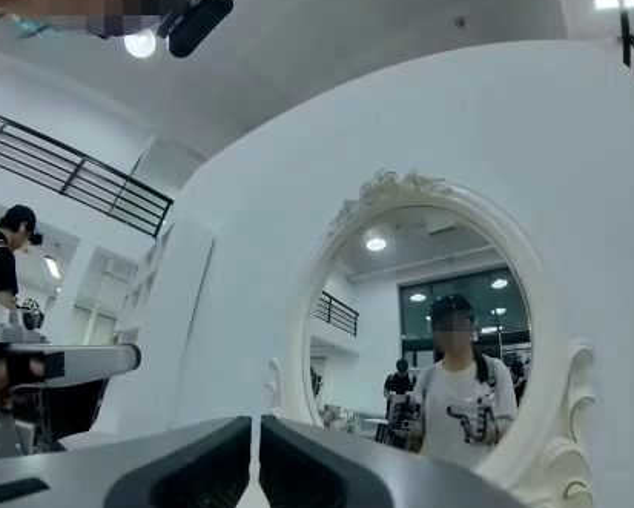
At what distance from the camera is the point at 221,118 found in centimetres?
390.7

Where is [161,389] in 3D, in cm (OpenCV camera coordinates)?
(-67.7, 58.7, 76.0)

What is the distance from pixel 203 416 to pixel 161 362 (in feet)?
1.161

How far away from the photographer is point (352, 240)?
60.3 centimetres

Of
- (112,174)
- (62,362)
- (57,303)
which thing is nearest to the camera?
(62,362)

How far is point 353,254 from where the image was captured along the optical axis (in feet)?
1.954

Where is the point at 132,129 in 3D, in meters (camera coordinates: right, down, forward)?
(-3.229, -2.546, 3.378)

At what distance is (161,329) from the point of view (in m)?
0.861

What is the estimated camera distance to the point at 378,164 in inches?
26.47

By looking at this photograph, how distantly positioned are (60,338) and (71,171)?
2342mm

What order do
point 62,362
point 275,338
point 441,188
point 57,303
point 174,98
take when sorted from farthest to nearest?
point 174,98 > point 57,303 > point 275,338 > point 441,188 > point 62,362

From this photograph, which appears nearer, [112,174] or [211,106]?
[112,174]

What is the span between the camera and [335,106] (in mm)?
1065

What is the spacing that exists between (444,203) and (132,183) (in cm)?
399.1

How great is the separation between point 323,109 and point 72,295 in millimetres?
3058

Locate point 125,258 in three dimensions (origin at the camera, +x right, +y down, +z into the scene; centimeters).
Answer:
(-240.9, -4.9, 234.7)

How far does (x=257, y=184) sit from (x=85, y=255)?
8.349 feet

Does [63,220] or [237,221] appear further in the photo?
[63,220]

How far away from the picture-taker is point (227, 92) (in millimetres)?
3547

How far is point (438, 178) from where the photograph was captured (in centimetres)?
49.1

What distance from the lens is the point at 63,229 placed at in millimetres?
1806

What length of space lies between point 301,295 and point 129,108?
5076mm

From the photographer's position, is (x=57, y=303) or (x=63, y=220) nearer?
(x=57, y=303)
